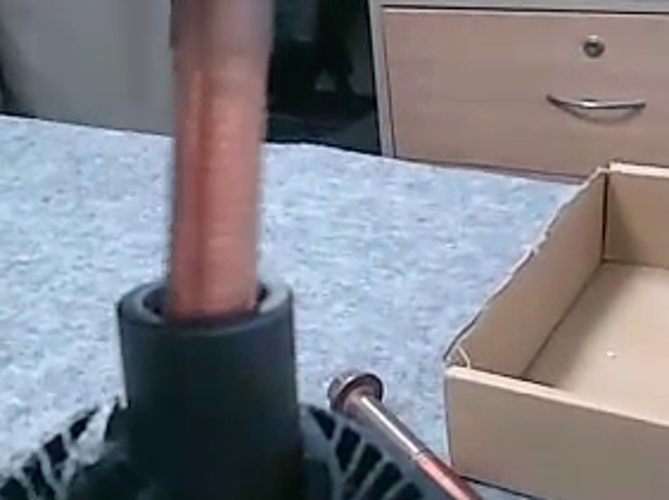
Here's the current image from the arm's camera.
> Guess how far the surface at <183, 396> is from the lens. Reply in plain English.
Its depth is about 11.3cm.
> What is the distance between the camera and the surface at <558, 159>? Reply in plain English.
Estimated at 120.2cm.
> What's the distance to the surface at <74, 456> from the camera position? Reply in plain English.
About 11.6cm from the camera.
